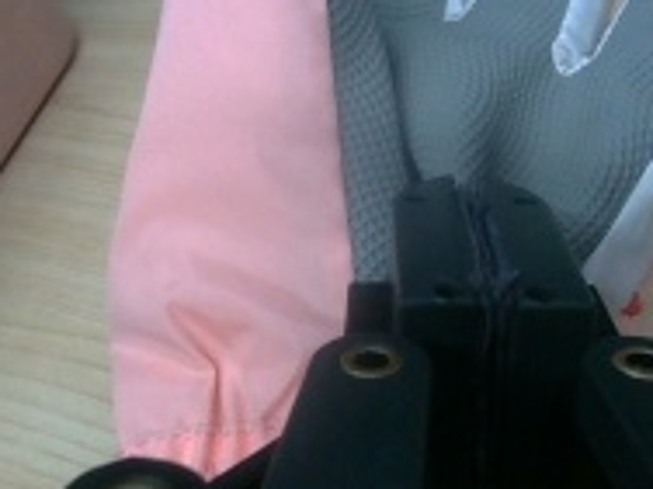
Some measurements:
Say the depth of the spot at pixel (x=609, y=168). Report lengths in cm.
The spot at pixel (x=609, y=168) lies at roughly 11.9 centimetres from the camera.

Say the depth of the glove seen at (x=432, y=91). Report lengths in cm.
The glove seen at (x=432, y=91) lies at roughly 14.9 centimetres from the camera.

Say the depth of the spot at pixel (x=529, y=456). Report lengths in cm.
The spot at pixel (x=529, y=456) lies at roughly 8.0 centimetres from the camera.

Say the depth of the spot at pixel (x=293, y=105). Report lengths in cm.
The spot at pixel (x=293, y=105) lies at roughly 14.7 centimetres from the camera.

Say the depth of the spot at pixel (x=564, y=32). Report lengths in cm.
The spot at pixel (x=564, y=32) lies at roughly 14.4 centimetres from the camera.

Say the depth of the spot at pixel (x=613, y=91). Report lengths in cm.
The spot at pixel (x=613, y=91) lies at roughly 12.8 centimetres from the camera.

